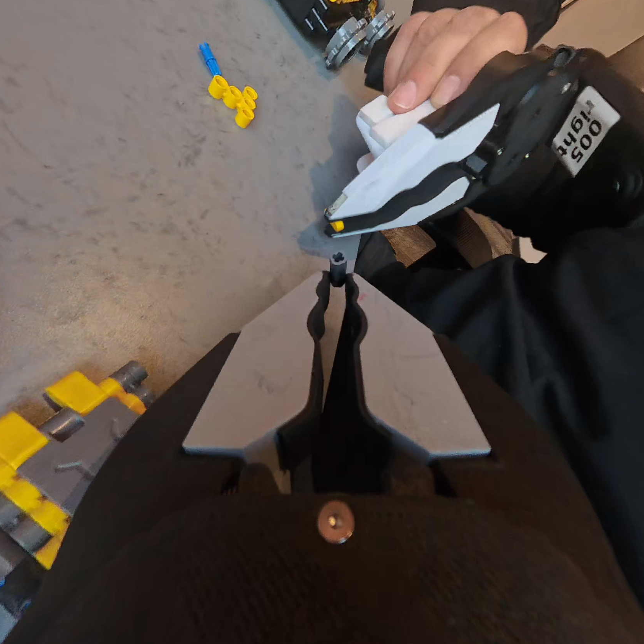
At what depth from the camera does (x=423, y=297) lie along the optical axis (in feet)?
0.854

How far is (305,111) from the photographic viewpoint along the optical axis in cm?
21.1

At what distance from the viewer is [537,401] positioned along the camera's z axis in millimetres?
186

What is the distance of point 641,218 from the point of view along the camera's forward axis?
0.483ft

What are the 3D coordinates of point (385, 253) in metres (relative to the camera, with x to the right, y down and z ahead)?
(0.080, -0.086, 0.379)

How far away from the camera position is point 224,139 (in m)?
0.161

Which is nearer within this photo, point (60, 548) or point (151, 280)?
point (60, 548)

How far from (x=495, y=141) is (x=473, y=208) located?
8.89 inches

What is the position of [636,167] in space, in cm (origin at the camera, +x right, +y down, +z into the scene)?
(15.7, -7.7, 14.2)

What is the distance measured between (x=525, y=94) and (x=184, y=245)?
184mm

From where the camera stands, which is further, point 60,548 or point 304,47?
point 304,47

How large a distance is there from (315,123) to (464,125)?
0.113 metres

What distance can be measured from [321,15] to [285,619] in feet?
1.001

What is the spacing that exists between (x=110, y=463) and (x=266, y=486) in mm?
32

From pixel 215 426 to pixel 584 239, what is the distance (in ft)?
0.992

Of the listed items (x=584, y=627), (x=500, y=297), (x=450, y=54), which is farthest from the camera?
(x=500, y=297)

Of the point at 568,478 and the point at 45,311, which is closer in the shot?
the point at 568,478

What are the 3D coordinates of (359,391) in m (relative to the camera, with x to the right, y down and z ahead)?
(0.009, 0.017, 0.077)

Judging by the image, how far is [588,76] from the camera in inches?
6.22

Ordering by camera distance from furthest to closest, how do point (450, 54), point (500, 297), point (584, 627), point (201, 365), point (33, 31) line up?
point (500, 297) > point (450, 54) > point (33, 31) > point (201, 365) > point (584, 627)

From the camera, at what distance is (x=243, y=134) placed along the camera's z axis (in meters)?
0.170

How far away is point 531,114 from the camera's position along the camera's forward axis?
0.522 feet

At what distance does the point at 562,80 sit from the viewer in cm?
15.0
